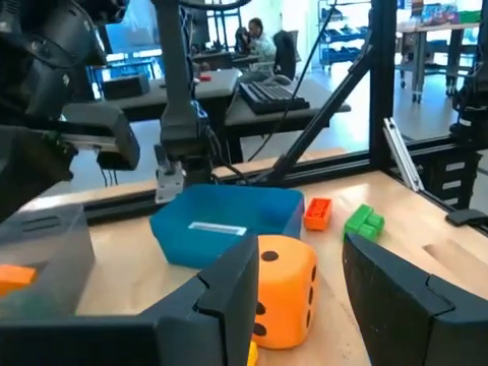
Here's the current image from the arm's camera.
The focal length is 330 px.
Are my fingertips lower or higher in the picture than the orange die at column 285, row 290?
Higher.
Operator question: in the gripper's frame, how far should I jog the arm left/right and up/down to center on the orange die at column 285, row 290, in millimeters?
5 millimeters right; 123 millimeters down.
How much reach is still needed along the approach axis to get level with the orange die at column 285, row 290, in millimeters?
137 millimeters forward.
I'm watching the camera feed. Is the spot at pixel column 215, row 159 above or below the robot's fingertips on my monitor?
Above.
